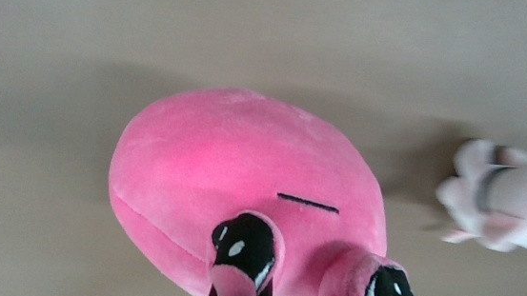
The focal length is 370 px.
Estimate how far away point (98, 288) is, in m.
0.498
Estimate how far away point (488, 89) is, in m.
0.452
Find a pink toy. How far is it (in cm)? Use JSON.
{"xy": [239, 191], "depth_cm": 18.4}
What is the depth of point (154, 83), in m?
0.404
